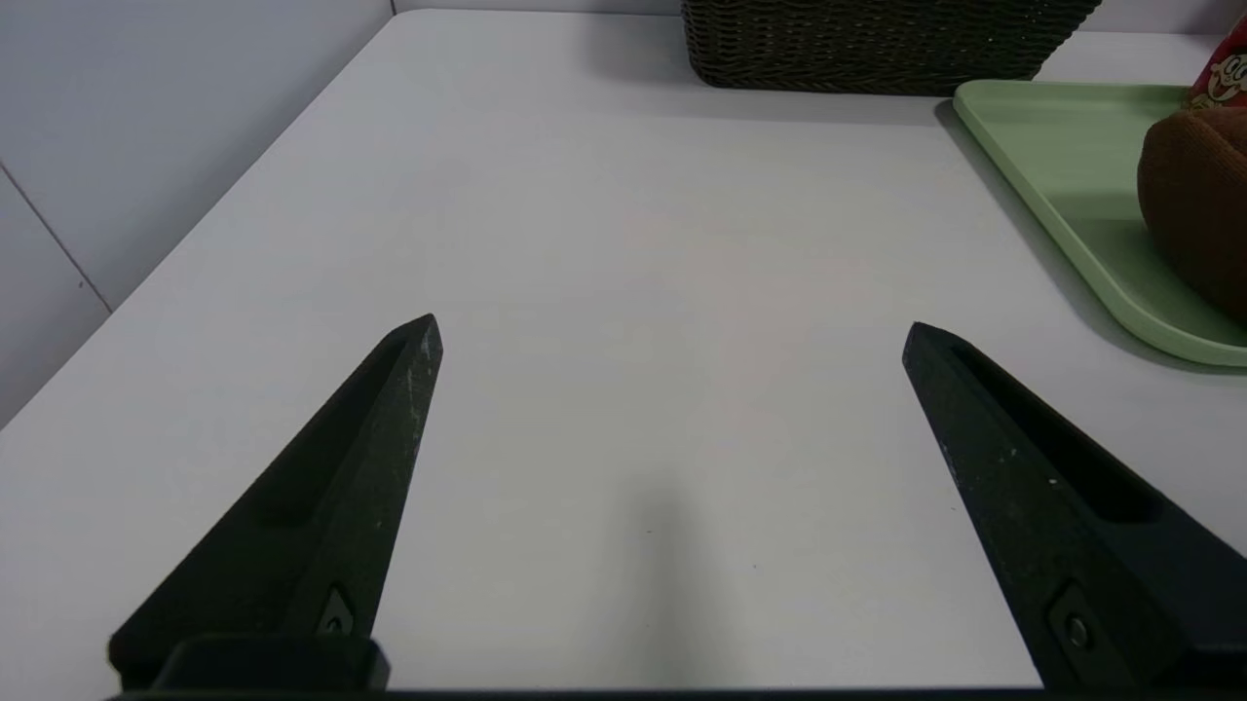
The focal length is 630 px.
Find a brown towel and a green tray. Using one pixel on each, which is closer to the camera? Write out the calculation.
Brown towel: pixel (1192, 166), depth: about 26.8 cm
Green tray: pixel (1058, 132), depth: about 39.2 cm
Comparison: 26.8 < 39.2
Closer to the camera: brown towel
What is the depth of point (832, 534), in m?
0.194
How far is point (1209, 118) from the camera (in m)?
0.273
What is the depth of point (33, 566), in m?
0.183
